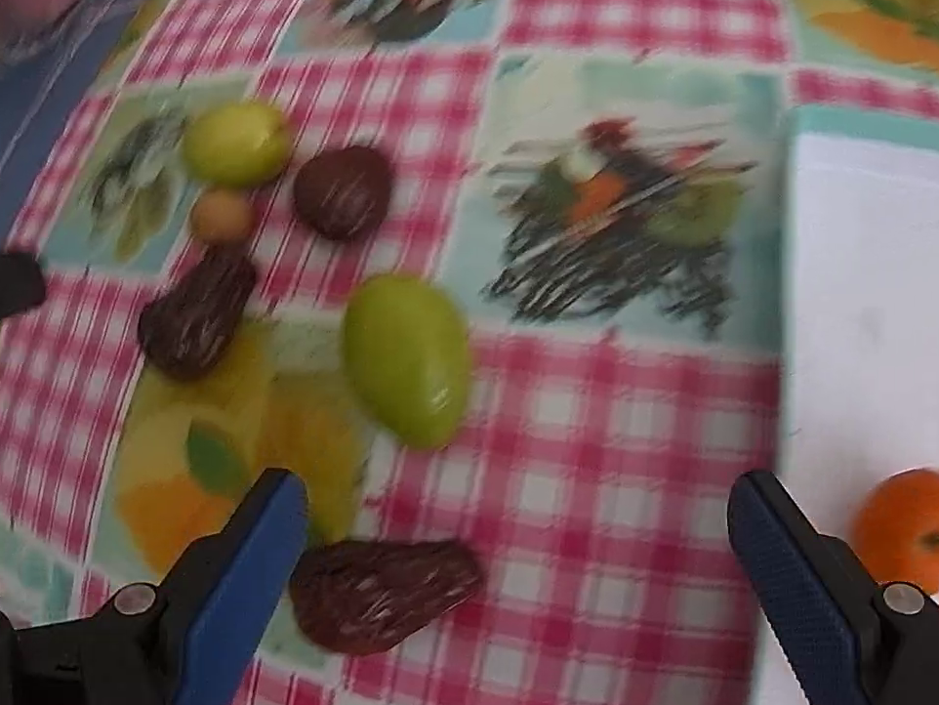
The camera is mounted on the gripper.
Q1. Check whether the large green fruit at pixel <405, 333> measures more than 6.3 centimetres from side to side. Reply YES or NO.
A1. NO

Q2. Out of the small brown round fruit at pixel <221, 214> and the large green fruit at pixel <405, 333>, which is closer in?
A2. The large green fruit

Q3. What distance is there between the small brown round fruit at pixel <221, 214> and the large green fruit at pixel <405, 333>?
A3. 10.9 centimetres

